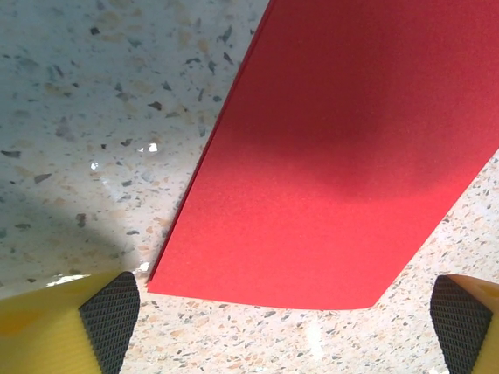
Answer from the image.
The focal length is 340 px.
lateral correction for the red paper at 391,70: right
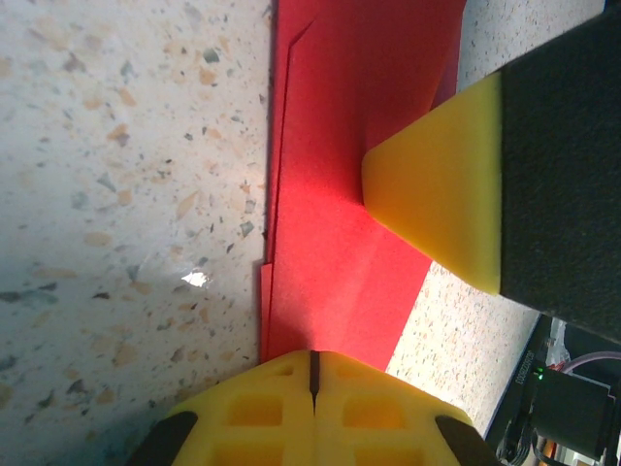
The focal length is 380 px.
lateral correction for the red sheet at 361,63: right
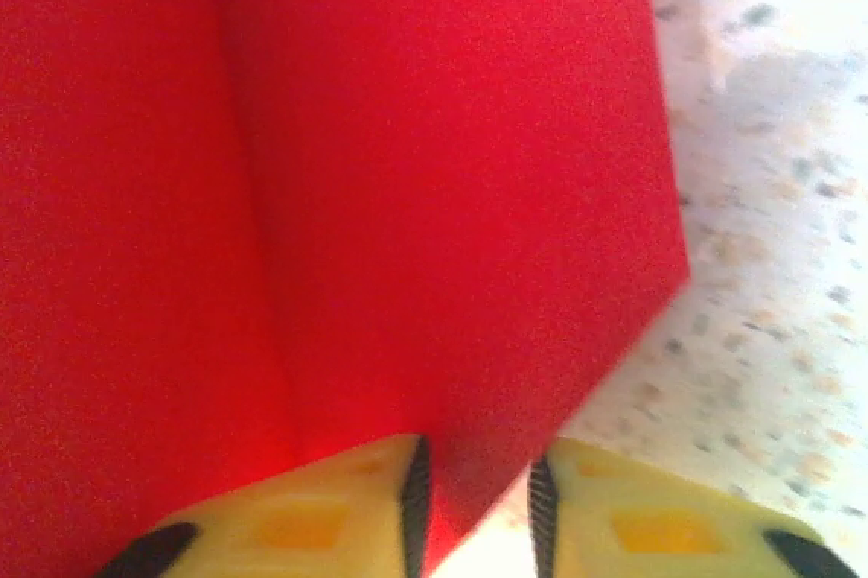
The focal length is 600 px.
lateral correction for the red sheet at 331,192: left
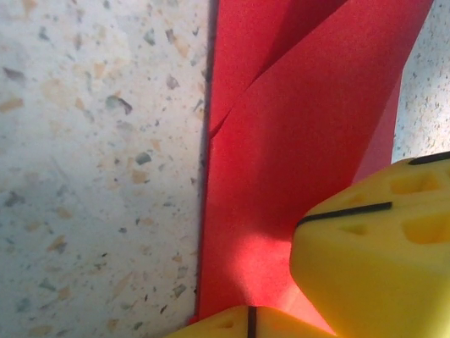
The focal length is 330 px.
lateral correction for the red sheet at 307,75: right
